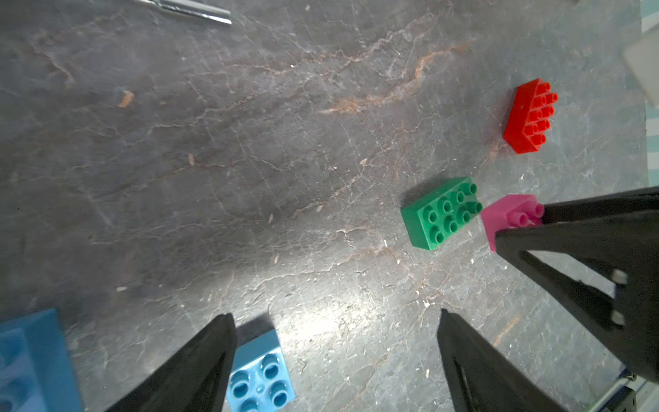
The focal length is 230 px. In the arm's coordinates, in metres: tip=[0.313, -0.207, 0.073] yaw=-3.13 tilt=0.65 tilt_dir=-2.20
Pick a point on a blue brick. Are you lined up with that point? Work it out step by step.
Blue brick: pixel (259, 389)
Spot straight below the gripper: (294, 287)
Gap right in the picture ~ -0.025 m
Gap up in the picture ~ -0.044 m
Picture right, in the arm's axes = (cos(yaw), sin(yaw)) = (cos(-3.13), sin(-3.13)) = (-1.000, -0.012)
Picture up, in the arm's axes = (-sin(yaw), cos(yaw)) = (0.012, -1.000)
Move = gap right * picture right + gap up * picture up = -0.025 * (-1.000, -0.012) + (-0.044) * (0.012, -1.000) = (0.024, 0.044) m
Target = tip + move = (0.313, -0.207) + (0.024, 0.044) = (0.337, -0.163) m
Length of the move = sqrt(0.024**2 + 0.044**2) = 0.050 m
Lined up (within 0.02 m)? 0.050 >= 0.02, so no
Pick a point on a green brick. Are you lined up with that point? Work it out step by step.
Green brick: pixel (438, 215)
Spot straight below the gripper: (294, 287)
Gap right in the picture ~ 0.103 m
Gap up in the picture ~ 0.043 m
Picture right, in the arm's axes = (cos(yaw), sin(yaw)) = (cos(-3.13), sin(-3.13)) = (-1.000, -0.012)
Picture up, in the arm's axes = (-sin(yaw), cos(yaw)) = (0.012, -1.000)
Move = gap right * picture right + gap up * picture up = 0.103 * (-1.000, -0.012) + 0.043 * (0.012, -1.000) = (-0.102, -0.044) m
Target = tip + move = (0.313, -0.207) + (-0.102, -0.044) = (0.211, -0.251) m
Length of the move = sqrt((-0.102)**2 + (-0.044)**2) = 0.111 m
Lined up (within 0.02 m)? 0.111 >= 0.02, so no
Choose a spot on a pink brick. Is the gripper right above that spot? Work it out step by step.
Pink brick: pixel (518, 210)
Spot straight below the gripper: (294, 287)
Gap right in the picture ~ 0.149 m
Gap up in the picture ~ 0.045 m
Picture right, in the arm's axes = (cos(yaw), sin(yaw)) = (cos(-3.13), sin(-3.13)) = (-1.000, -0.012)
Picture up, in the arm's axes = (-sin(yaw), cos(yaw)) = (0.012, -1.000)
Move = gap right * picture right + gap up * picture up = 0.149 * (-1.000, -0.012) + 0.045 * (0.012, -1.000) = (-0.148, -0.047) m
Target = tip + move = (0.313, -0.207) + (-0.148, -0.047) = (0.165, -0.254) m
Length of the move = sqrt((-0.148)**2 + (-0.047)**2) = 0.155 m
Lined up (within 0.02 m)? 0.155 >= 0.02, so no
